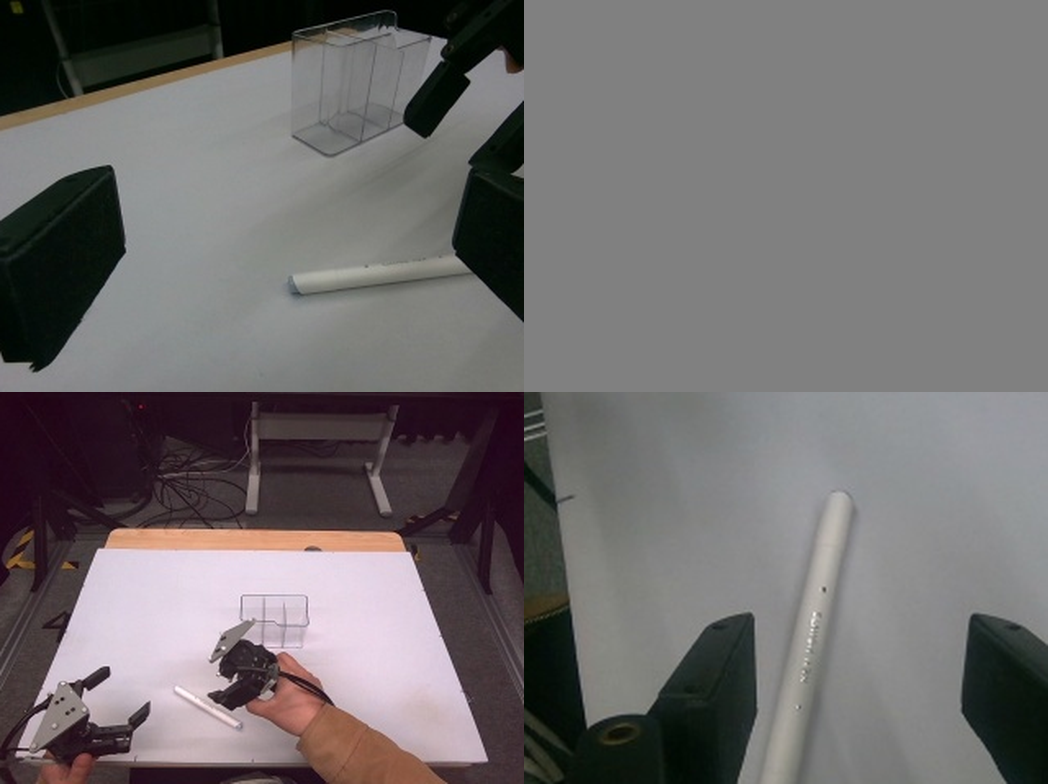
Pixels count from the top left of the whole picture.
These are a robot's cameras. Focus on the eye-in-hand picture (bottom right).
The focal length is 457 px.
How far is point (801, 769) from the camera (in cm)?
17.2
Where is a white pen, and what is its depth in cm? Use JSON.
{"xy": [808, 671], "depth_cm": 17.5}
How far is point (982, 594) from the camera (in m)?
0.191
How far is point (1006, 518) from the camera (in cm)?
20.2
